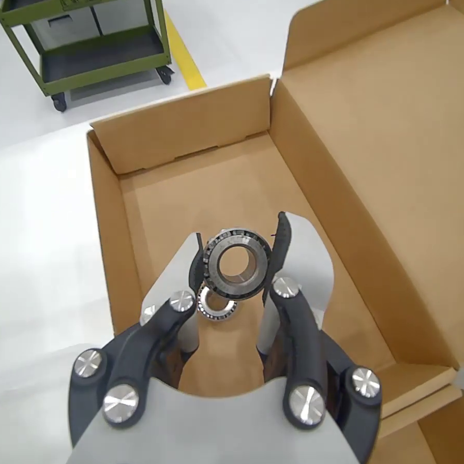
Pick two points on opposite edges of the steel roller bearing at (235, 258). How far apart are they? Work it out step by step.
Actual size ≈ 3.6 cm
Endpoints: (229, 298), (241, 228)
Size in pixels = sqrt((241 - 229)^2 + (298 - 228)^2) = 71 px
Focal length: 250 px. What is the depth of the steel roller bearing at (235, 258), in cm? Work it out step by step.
Depth = focal length * actual size / size in pixels = 250 * 3.6 / 71 = 12.7 cm
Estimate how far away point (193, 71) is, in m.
1.32
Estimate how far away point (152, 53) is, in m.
1.18
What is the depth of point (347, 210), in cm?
21.4
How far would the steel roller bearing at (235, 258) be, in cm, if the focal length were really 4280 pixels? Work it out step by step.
Depth = focal length * actual size / size in pixels = 4280 * 3.6 / 71 = 217.0 cm
